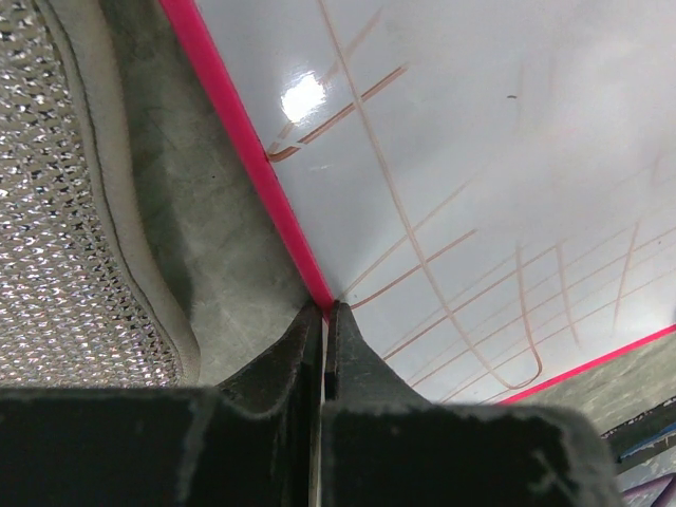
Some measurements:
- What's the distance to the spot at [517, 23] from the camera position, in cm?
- 10.5 centimetres
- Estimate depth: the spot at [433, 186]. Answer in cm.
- 13.0 centimetres
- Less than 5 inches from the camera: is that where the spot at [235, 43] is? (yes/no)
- yes
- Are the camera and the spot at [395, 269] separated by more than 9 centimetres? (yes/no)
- yes
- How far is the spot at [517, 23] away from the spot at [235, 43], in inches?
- 2.6 inches
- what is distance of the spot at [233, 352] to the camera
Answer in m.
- 0.156 metres
